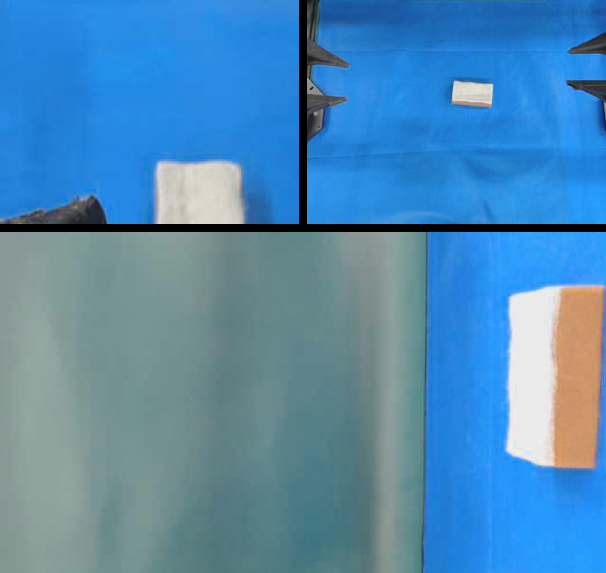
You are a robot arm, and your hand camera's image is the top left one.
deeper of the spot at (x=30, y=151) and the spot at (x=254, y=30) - The spot at (x=254, y=30).
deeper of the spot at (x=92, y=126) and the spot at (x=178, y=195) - The spot at (x=92, y=126).
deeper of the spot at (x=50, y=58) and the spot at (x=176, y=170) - The spot at (x=50, y=58).
